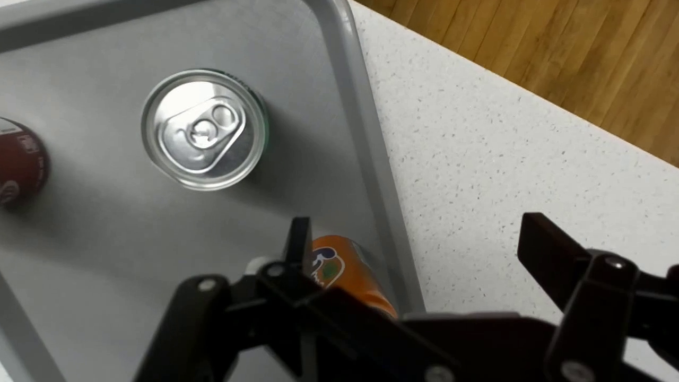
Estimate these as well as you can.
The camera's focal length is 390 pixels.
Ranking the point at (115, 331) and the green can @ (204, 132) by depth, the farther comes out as the point at (115, 331).
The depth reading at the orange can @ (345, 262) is 26 cm.
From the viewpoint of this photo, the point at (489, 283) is 35 cm away.
